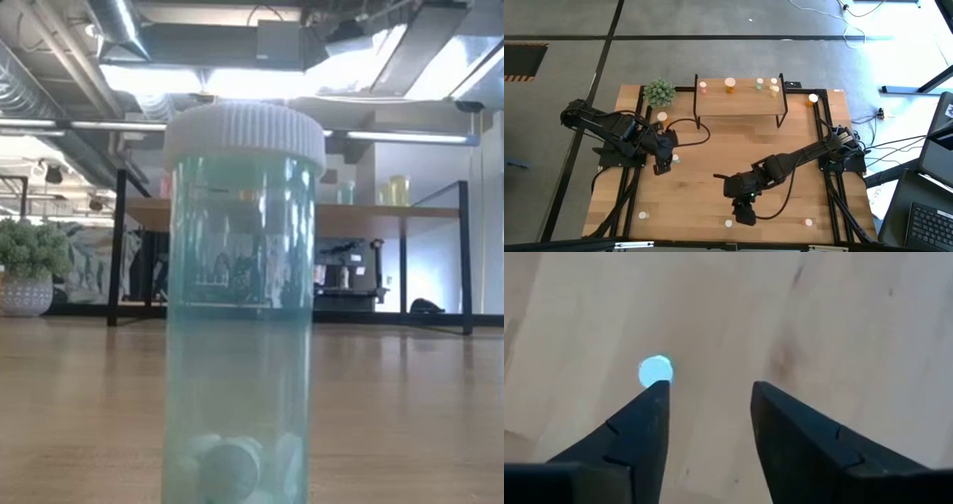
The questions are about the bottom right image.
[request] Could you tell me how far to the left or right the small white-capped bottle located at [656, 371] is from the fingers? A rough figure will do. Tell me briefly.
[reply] About 0.03 metres left.
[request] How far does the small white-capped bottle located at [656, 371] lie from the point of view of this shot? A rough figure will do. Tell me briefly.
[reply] It's roughly 0.27 metres from the lens.
